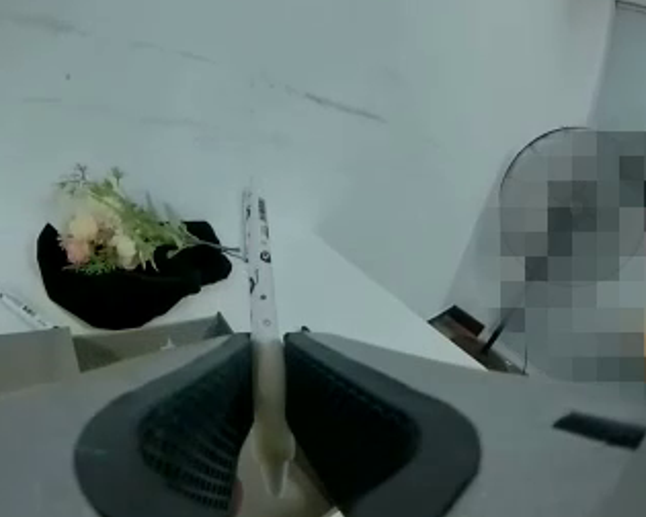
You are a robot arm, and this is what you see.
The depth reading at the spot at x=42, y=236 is 31.6 cm.
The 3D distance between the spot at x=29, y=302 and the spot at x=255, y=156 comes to 43.5 cm.
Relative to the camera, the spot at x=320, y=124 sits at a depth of 60.9 cm.
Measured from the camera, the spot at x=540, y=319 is 200.2 cm away.
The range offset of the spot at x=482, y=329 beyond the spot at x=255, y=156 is 177.2 cm.
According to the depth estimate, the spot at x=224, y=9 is 35.5 cm from the camera.
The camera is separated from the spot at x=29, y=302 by 27.5 cm.
